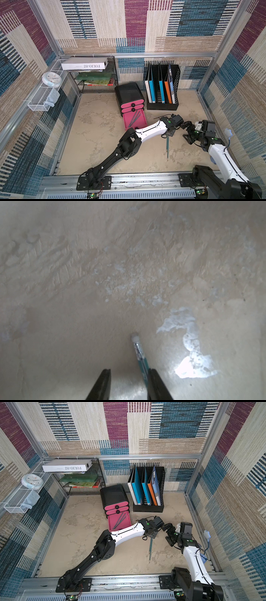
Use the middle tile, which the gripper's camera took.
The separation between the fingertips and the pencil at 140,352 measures 17 mm.
